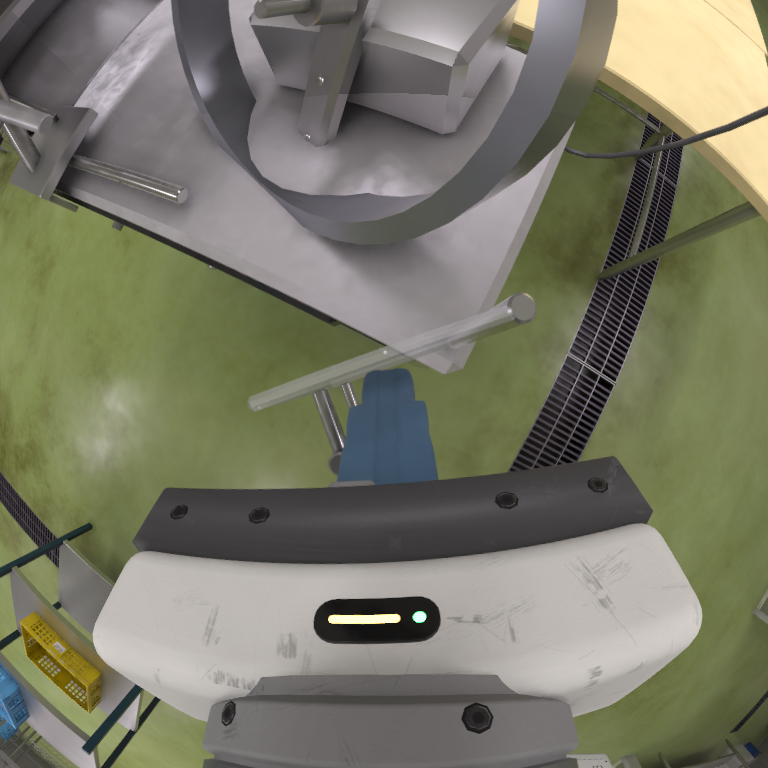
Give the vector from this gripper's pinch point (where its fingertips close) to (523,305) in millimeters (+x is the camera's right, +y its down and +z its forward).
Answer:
(49, -31, -36)

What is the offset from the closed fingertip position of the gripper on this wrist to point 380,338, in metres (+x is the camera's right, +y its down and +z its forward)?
(-0.006, -0.044, 0.172)

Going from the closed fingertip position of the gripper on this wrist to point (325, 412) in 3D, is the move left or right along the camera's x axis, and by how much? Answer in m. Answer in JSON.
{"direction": "left", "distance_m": 0.029}

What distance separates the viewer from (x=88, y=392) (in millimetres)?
1304

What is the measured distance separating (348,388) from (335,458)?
0.302 ft

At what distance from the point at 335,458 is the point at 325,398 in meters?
0.028

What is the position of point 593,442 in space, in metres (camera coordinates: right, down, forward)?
(0.772, 0.216, 1.204)

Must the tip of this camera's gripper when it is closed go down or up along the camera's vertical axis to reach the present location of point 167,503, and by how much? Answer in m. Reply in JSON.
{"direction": "down", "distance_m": 0.026}

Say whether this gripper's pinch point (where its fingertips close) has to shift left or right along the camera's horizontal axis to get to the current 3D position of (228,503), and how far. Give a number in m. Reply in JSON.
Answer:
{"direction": "left", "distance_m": 0.037}

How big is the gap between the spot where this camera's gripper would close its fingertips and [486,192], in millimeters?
119

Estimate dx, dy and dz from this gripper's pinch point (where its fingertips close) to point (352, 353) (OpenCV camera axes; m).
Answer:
(-0.108, -0.104, 1.071)

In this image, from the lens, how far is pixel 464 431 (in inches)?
48.32

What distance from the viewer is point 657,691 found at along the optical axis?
4.048 ft

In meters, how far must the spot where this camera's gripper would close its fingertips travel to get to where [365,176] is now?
0.256

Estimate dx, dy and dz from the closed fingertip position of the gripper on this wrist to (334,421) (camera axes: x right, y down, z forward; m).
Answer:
(-0.025, 0.015, 0.006)

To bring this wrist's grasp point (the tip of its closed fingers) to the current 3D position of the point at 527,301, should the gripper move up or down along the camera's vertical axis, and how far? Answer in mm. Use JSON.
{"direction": "up", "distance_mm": 33}

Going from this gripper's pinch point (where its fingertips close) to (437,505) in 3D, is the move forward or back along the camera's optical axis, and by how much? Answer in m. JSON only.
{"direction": "back", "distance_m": 0.094}

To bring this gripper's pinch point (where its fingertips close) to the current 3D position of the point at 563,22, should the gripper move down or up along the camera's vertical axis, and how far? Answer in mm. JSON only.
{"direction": "up", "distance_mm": 147}

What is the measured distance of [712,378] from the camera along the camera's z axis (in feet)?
3.807

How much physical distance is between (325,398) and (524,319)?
9.4 cm
